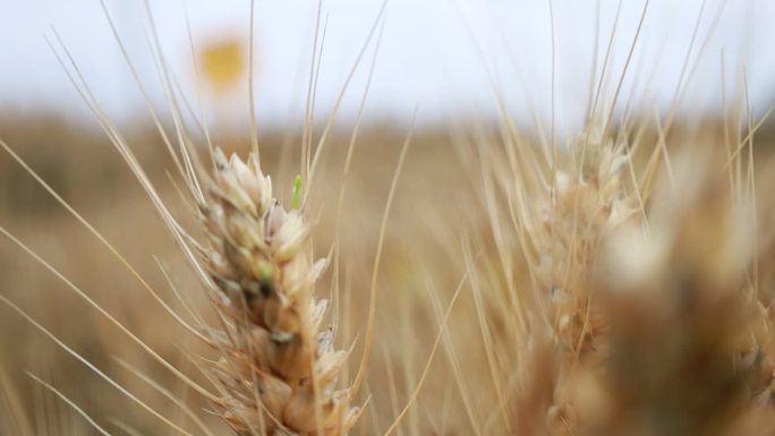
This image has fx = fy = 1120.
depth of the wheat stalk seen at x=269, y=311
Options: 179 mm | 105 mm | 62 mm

179 mm

